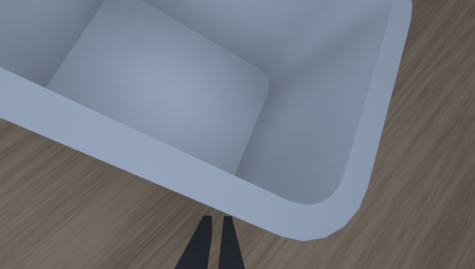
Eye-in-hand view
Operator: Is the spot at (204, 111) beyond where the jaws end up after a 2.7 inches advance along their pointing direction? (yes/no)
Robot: no
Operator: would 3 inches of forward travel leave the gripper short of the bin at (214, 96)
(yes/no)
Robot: no
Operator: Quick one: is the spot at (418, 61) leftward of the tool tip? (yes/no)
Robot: no
